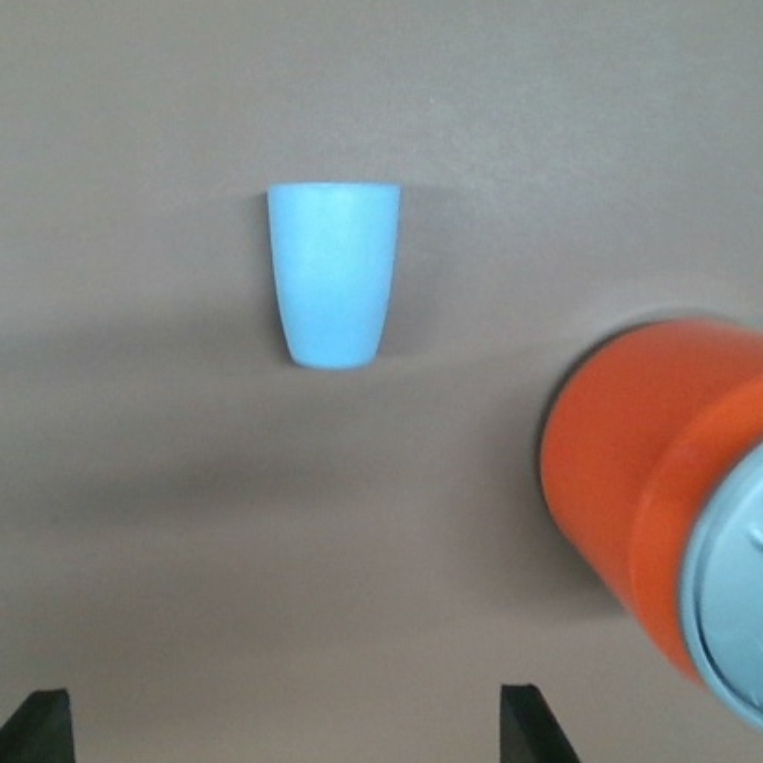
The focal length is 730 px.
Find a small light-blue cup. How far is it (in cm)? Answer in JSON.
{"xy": [333, 228], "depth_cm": 39.5}
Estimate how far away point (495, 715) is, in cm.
56.2
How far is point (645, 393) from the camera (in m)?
0.382
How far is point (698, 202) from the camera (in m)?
0.459
